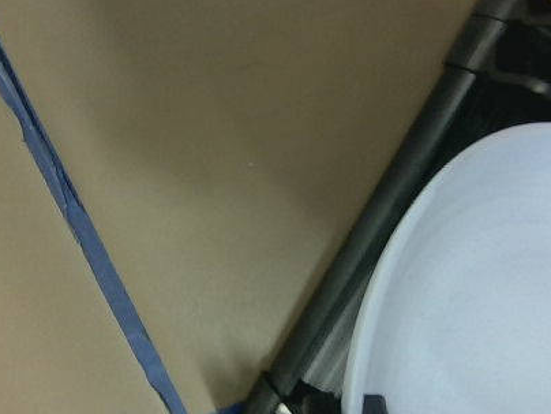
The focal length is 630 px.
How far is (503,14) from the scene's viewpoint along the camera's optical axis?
0.258 m

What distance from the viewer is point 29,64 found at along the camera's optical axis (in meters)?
0.264

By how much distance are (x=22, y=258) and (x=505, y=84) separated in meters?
0.219

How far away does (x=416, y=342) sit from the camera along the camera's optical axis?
7.34 inches

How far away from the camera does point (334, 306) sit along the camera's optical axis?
0.925 ft

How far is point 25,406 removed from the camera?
297mm

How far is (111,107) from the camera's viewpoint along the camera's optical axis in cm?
27.1

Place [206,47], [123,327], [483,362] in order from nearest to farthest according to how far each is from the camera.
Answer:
[483,362], [206,47], [123,327]

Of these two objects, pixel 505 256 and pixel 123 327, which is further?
pixel 123 327

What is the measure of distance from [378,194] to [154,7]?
12.4 cm

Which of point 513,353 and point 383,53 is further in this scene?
point 383,53

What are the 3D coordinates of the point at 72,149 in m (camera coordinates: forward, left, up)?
(0.274, 0.087, 0.025)

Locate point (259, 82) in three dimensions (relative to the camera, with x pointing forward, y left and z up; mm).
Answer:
(275, 7, 54)

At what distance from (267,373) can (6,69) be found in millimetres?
176

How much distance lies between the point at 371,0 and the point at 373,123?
2.07 inches

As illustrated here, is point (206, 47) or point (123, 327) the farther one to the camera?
point (123, 327)

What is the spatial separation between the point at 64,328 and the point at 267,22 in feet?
0.538

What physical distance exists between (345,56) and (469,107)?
58 millimetres

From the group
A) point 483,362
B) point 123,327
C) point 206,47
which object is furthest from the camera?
point 123,327

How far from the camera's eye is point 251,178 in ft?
0.931

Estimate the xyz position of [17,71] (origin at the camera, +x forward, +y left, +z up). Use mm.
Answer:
(264, 106, 56)

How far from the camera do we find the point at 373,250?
277 millimetres

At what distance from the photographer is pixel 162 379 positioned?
0.301 m
